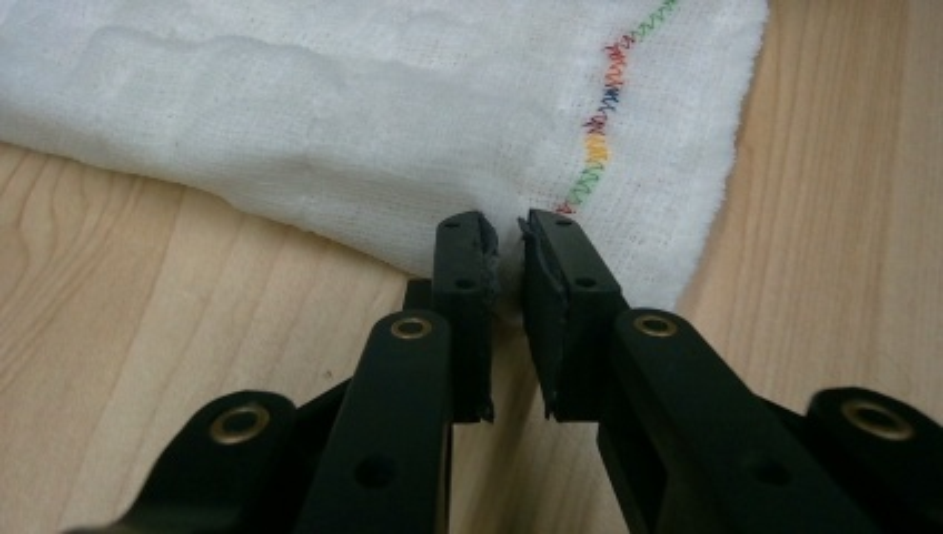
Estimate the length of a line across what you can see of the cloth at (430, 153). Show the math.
True size ≈ 16.8 cm
Endpoints: (50, 153), (732, 153)
Apparent size = 732 − 50 = 682 px
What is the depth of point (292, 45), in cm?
11.7
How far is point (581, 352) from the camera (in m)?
0.077
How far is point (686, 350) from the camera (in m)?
0.066
